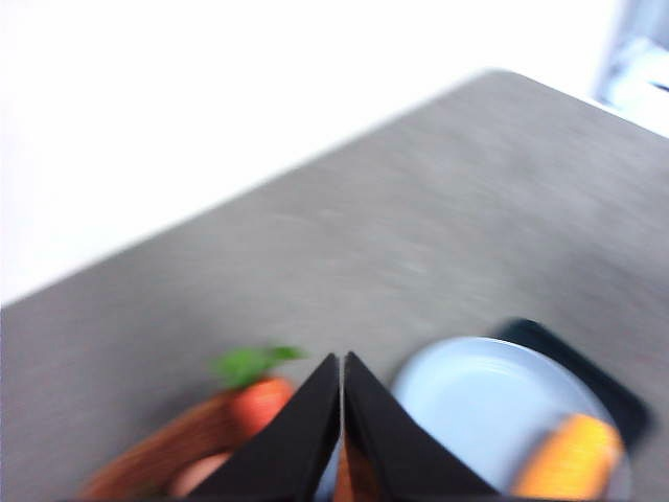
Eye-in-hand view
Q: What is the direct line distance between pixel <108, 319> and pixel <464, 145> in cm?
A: Estimated: 60.9 cm.
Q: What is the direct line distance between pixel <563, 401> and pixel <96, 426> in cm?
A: Estimated: 47.9 cm.
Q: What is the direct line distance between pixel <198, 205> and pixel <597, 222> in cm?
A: Estimated: 58.5 cm.
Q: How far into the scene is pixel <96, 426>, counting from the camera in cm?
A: It's about 48.9 cm away.
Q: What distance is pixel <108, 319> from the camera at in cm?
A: Depth: 58.4 cm.
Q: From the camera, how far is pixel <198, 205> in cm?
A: Around 72.2 cm.
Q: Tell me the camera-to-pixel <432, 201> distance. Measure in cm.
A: About 72.1 cm from the camera.
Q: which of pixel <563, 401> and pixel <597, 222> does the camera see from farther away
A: It would be pixel <597, 222>.
